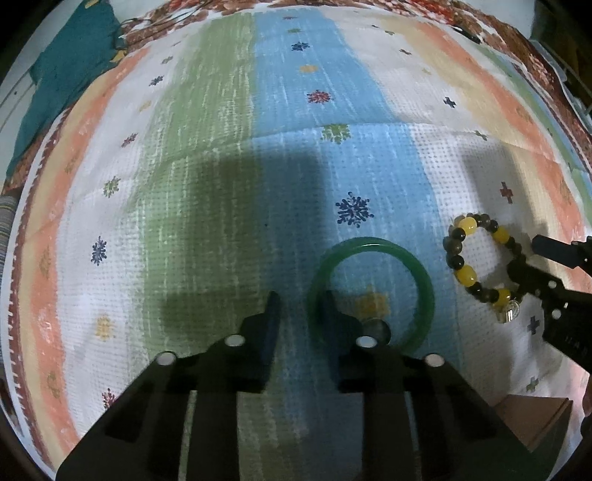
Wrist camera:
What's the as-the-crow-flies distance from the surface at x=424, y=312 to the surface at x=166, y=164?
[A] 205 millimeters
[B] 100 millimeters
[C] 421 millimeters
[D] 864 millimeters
A
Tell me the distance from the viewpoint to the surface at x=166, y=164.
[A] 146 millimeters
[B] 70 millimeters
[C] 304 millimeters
A
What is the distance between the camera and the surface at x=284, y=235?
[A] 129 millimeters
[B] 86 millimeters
A
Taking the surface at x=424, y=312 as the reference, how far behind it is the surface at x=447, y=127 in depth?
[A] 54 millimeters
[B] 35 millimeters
B
